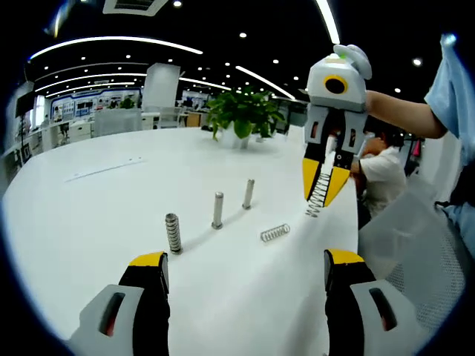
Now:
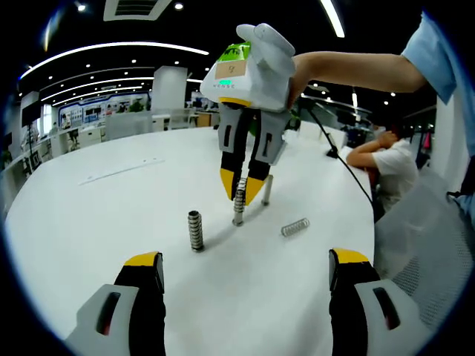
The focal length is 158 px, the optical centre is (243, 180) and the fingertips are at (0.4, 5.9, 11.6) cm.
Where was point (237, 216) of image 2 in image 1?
[217, 219]
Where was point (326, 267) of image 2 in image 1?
[317, 269]
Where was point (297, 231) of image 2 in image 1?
[277, 237]
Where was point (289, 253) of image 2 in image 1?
[270, 257]
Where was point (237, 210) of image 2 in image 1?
[217, 213]
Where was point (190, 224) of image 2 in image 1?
[167, 226]
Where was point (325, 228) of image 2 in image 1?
[306, 233]
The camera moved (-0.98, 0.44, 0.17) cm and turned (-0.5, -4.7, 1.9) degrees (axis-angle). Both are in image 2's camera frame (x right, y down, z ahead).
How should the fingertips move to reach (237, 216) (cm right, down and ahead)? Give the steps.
Same point in image 1: (217, 219)
Lens distortion: small
Without the rotation = (217, 219) rotated by (0.5, 4.7, -1.9) degrees = (231, 218)
Parallax in x = 231 - 237 = -6 px, too small to triangulate
Depth by eye: about 23.4 cm
Right of the camera: about -0.9 cm
Down from the camera: about 5.6 cm
Offset = (right, down, depth) - fingertips = (-0.9, 5.6, 23.4) - (0.4, 5.9, 11.6) = (-1.3, -0.3, 11.8) cm
Is that point where the fingertips would close? no
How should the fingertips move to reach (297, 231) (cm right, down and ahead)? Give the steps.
Same point in image 1: (277, 237)
Lens distortion: small
Without the rotation = (277, 237) rotated by (0.5, 4.7, -1.9) degrees = (293, 235)
Parallax in x = 293 - 297 = -4 px, too small to triangulate
Depth by eye: about 23.5 cm
Right of the camera: about 8.7 cm
Down from the camera: about 8.4 cm
Offset = (right, down, depth) - fingertips = (8.7, 8.4, 23.5) - (0.4, 5.9, 11.6) = (8.3, 2.5, 11.9) cm
Is that point where the fingertips would close? no
